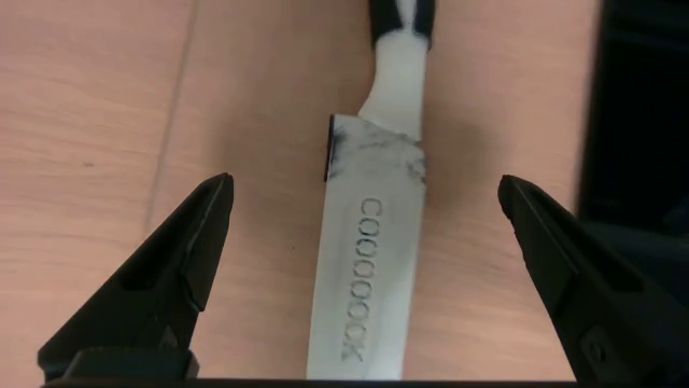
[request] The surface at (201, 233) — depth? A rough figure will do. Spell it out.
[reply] Ten centimetres.
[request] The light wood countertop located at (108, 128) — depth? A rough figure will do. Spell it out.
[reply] Seventeen centimetres.
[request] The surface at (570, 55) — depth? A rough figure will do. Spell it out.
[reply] Nineteen centimetres.
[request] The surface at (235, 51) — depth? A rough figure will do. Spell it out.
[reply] Eighteen centimetres.
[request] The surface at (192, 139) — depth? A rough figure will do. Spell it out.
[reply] Eighteen centimetres.
